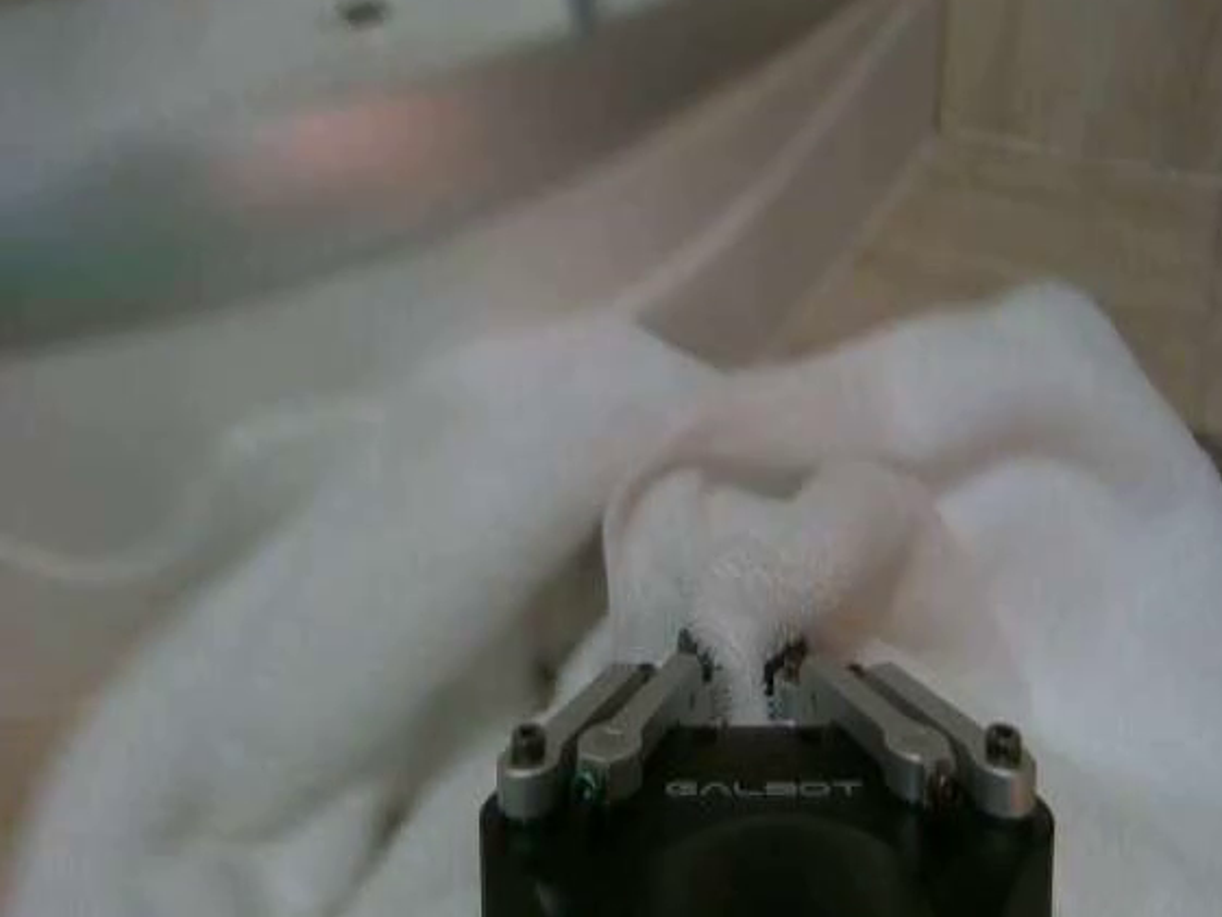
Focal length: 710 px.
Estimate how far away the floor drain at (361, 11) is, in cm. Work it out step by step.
Real size ≈ 7.0 cm
Edge pixels: (336, 11), (390, 11)
Size in the image = 390 - 336 = 54 px
Distance from the camera = focal length * real size / size in the image = 710 * 7.0 / 54 = 92.0 cm
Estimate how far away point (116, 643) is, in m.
0.362
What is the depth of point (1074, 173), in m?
0.715
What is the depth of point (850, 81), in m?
0.617
